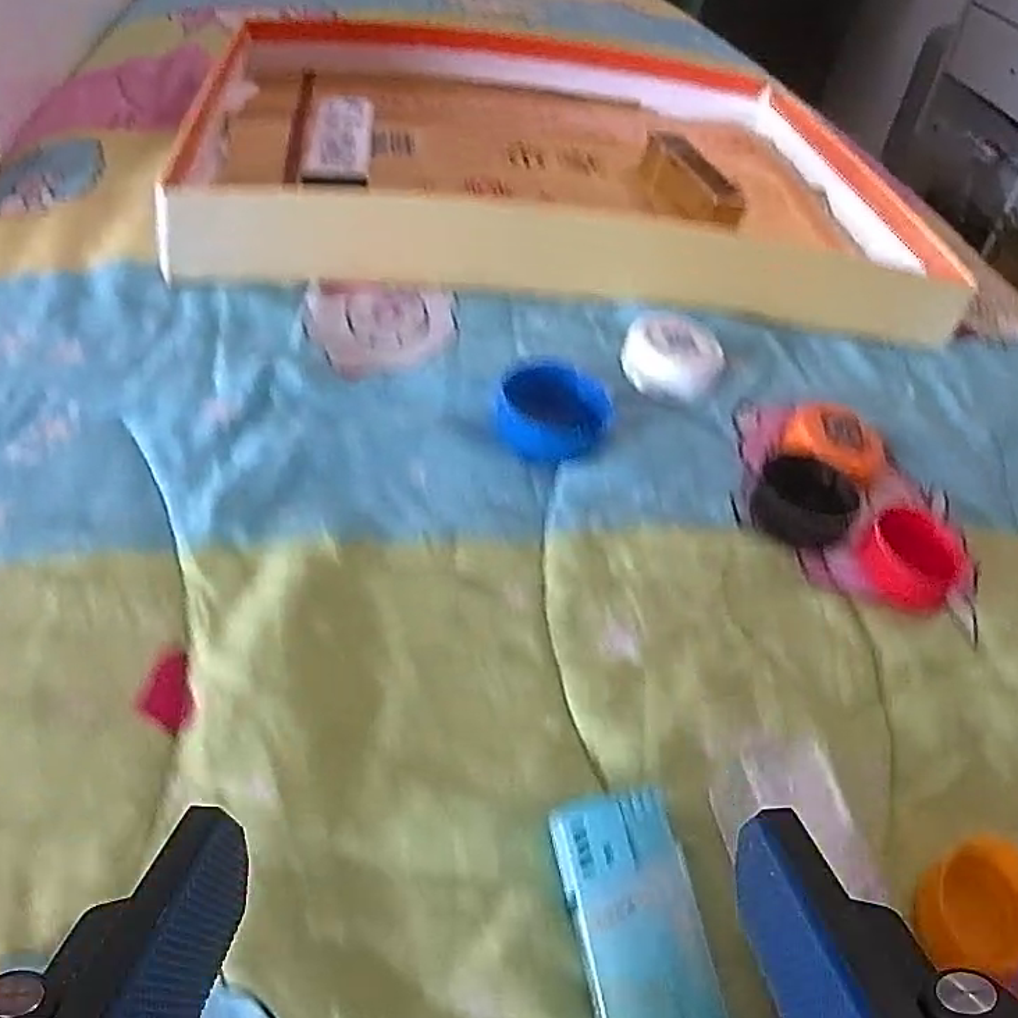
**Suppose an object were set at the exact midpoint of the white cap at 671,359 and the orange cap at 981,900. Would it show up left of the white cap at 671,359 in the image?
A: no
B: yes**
A

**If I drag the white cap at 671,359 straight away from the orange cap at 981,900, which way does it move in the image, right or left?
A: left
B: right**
A

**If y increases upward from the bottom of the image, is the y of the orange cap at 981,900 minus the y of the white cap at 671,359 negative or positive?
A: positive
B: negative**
B

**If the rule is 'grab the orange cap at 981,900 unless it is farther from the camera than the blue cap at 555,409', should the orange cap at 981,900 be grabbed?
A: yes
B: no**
A

